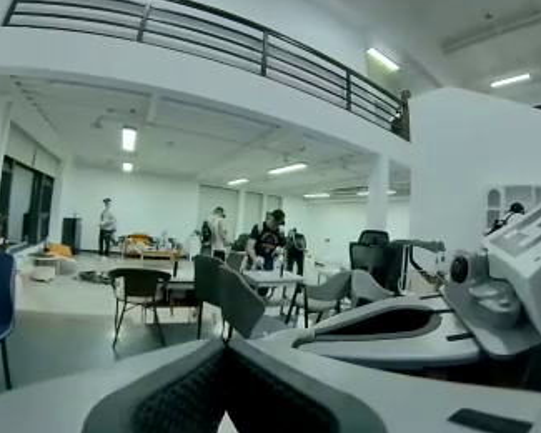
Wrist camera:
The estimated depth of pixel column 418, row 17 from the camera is 4.80m.
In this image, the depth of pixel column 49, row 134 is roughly 3.83m.
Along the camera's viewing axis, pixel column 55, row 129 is 3.81m out.
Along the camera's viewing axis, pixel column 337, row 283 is 2.18m out.
